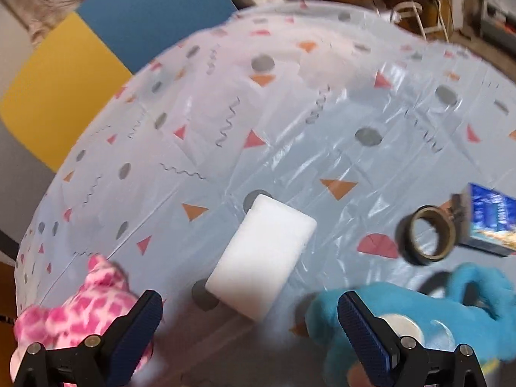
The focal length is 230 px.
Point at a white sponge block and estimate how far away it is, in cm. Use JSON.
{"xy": [258, 260], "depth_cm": 17.5}
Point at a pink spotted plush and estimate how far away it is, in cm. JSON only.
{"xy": [104, 297], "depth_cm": 17.2}
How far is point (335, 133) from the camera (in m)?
0.21
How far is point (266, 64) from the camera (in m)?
0.24
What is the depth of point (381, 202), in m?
0.17
